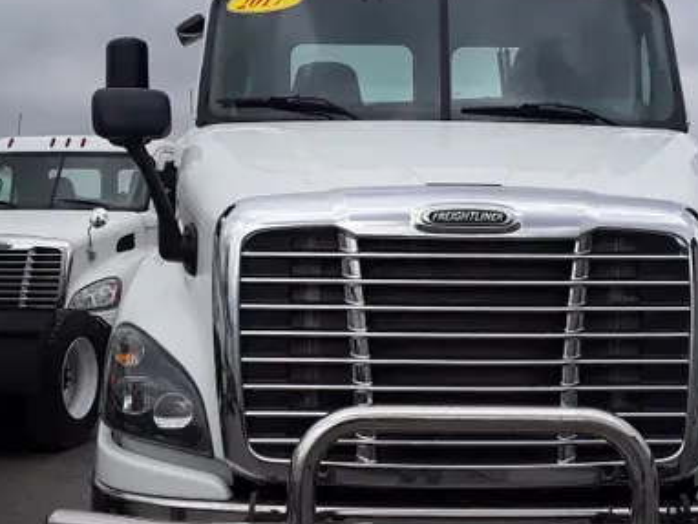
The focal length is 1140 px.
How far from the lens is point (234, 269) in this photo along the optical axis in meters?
3.42

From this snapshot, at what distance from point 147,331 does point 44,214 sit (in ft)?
22.2

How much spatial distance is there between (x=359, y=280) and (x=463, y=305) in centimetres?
32

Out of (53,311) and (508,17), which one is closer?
(508,17)

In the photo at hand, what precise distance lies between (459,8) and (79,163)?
6.25 metres

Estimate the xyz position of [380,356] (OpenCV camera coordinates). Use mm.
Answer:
(96, 284, 3409)

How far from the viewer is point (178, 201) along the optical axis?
4.48 meters

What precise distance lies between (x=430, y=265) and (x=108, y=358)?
111cm

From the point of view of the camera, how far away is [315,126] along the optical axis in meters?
4.50

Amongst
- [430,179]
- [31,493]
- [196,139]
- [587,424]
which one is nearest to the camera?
[587,424]

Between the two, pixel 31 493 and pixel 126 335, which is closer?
pixel 126 335

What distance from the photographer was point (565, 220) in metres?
3.34

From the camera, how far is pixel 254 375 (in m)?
3.42

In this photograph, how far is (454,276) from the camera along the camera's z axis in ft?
11.1

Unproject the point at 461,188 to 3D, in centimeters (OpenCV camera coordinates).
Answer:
(34, -22, 346)

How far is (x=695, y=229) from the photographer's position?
3395mm

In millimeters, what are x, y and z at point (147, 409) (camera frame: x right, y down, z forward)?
(-614, 451, 3537)

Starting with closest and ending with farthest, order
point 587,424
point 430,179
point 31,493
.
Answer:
point 587,424, point 430,179, point 31,493

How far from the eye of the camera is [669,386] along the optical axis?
338 centimetres

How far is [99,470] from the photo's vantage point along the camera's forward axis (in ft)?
11.9

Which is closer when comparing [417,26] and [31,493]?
[417,26]

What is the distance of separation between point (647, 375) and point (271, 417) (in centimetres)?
114

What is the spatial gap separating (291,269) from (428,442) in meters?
0.65
